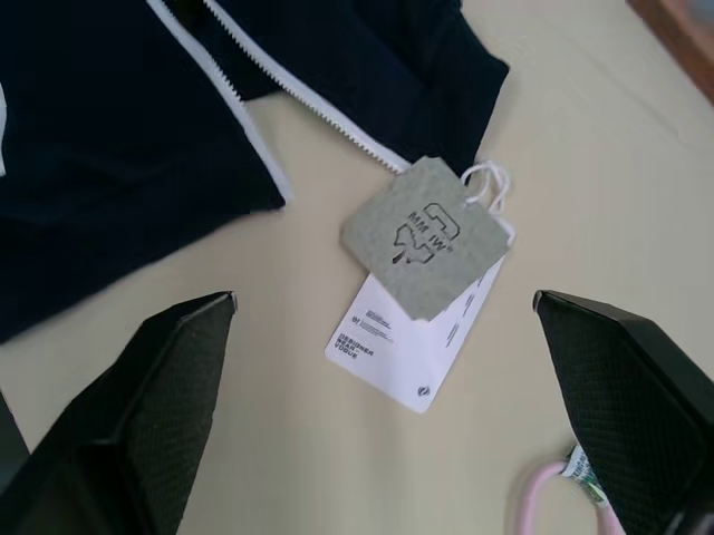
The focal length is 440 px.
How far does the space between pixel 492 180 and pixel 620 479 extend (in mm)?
196

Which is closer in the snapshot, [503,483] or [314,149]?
[503,483]

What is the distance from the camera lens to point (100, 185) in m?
0.222

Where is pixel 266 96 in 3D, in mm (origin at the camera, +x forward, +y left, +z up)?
(253, 49, 98)

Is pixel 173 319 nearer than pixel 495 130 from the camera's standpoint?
Yes

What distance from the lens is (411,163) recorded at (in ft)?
0.810

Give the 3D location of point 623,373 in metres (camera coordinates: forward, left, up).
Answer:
(0.071, -0.044, -0.017)

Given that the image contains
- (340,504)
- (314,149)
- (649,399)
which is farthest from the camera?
(314,149)

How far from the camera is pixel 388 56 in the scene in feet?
0.839

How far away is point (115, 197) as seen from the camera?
22.2 cm

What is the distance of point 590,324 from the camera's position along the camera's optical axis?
8.0cm

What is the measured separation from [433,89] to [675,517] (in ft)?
0.790

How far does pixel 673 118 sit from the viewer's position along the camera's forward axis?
26.6cm

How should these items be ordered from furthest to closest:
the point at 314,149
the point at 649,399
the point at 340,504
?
the point at 314,149
the point at 340,504
the point at 649,399

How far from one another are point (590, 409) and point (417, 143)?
0.640 feet

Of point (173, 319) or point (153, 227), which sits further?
point (153, 227)

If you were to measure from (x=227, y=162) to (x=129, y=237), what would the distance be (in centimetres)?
6.2

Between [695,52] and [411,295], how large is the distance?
9.90 inches

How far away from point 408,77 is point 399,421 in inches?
7.49

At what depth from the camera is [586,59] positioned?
0.278 meters

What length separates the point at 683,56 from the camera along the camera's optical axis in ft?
0.922

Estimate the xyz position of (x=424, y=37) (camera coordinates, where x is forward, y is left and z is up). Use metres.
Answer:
(0.262, -0.044, 0.138)

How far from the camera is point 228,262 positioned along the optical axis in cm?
22.6
